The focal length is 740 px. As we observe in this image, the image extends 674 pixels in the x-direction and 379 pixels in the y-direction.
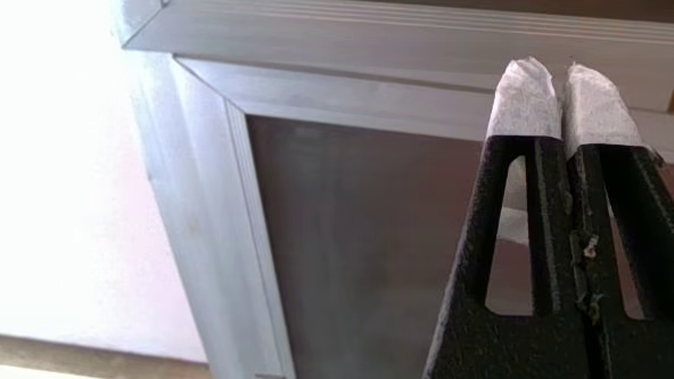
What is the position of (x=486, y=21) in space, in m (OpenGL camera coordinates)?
(0.080, 0.091, -0.385)

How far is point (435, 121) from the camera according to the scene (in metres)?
0.410

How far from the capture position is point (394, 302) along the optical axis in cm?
57.0

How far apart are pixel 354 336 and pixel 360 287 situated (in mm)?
71

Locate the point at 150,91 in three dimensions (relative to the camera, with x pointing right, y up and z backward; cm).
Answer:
(-10.4, 5.8, -45.3)

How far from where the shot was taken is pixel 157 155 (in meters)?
0.503

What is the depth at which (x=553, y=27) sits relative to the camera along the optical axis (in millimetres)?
373

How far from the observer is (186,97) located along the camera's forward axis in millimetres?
448

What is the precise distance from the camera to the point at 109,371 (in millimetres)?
1191

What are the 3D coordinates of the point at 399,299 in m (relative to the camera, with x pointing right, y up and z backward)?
(0.049, -0.083, -0.567)

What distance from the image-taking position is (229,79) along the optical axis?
427 mm

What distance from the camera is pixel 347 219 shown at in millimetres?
507

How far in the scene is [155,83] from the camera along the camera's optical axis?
0.446 meters
